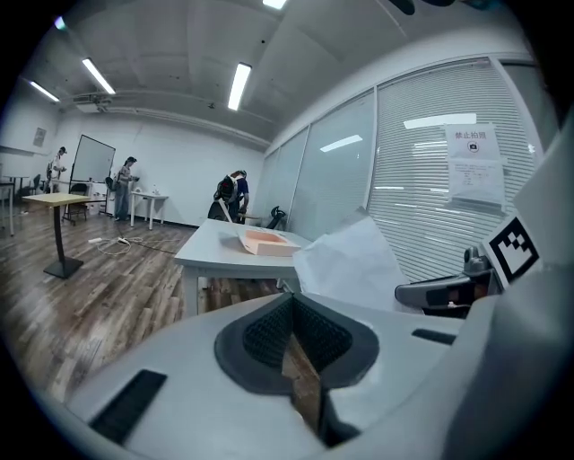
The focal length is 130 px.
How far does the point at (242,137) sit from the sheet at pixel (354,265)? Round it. 4.1 meters
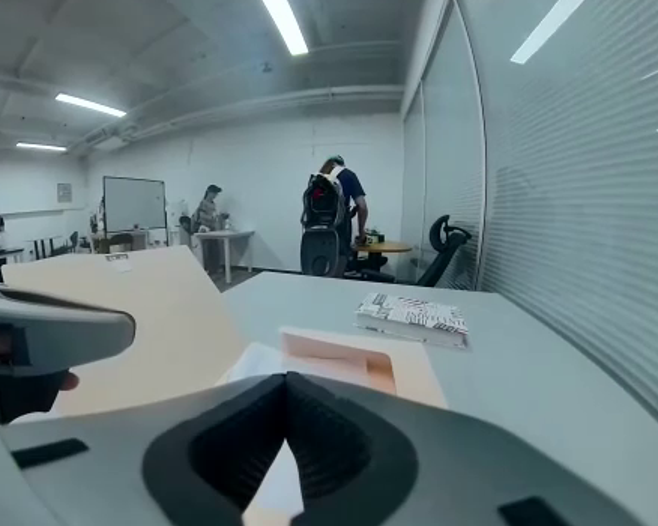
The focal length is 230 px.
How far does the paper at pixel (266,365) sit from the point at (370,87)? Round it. 3.4 meters
